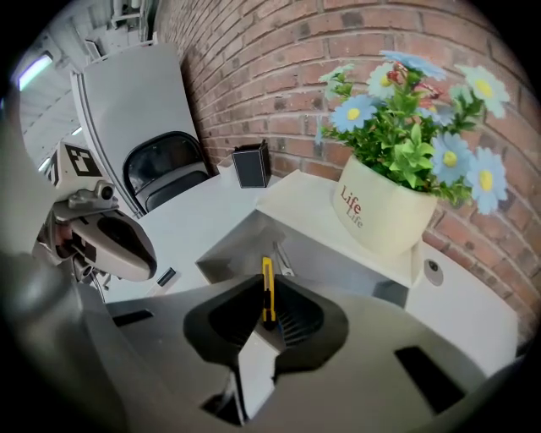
How far off is the cream flower pot seen at 380,212 from whoever took this picture? Give it in inches.
3.8 inches.
How far off is the point at 155,181 from whoever took this picture? Give it in inches.
19.8 inches.
How far off is the point at 251,146 from whoever took this picture? Give it in inches.
13.8 inches.
How far off is the open box seen at 232,249 from whoever took this picture? Give it in inches.
7.5 inches.
